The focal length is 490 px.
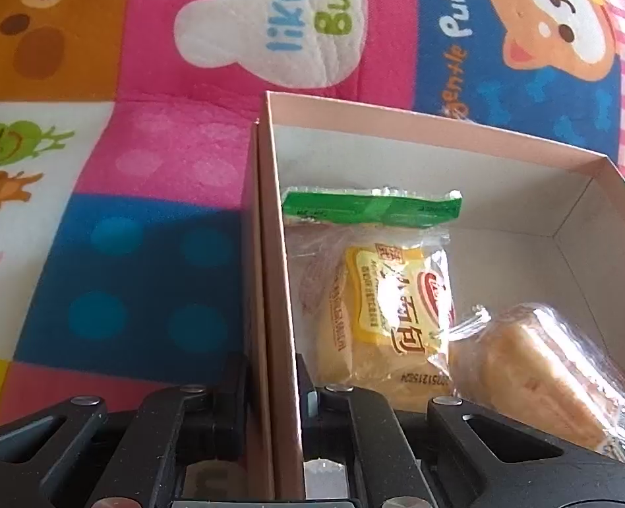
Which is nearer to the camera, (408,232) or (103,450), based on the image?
(103,450)

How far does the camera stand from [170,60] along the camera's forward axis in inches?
11.65

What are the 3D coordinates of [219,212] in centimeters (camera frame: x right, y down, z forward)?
(-4.5, -2.0, 23.6)

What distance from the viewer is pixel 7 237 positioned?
0.20 m

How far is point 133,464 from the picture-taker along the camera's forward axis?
6.6cm

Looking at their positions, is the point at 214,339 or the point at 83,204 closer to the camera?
the point at 214,339

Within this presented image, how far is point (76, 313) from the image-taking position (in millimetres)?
181

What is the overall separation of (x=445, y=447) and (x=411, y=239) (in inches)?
4.64

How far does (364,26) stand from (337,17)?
19 mm

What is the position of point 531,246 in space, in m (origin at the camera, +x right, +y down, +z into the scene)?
(0.125, -0.004, 0.264)

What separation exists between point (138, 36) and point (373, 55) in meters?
0.16

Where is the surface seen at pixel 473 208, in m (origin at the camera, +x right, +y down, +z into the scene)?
(0.085, -0.023, 0.251)

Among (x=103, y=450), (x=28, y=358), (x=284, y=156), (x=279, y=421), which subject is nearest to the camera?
(x=103, y=450)

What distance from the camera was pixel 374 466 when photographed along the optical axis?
0.234ft

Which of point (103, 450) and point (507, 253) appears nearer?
point (103, 450)

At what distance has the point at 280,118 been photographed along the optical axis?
20.2cm

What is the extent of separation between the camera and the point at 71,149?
0.845 ft

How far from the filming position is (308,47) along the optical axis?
309 millimetres

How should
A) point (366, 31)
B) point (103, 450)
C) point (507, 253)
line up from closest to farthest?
point (103, 450) → point (507, 253) → point (366, 31)

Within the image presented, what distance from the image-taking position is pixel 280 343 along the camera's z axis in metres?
0.11

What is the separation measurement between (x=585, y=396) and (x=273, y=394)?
0.354 feet

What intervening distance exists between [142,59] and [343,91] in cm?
13.5
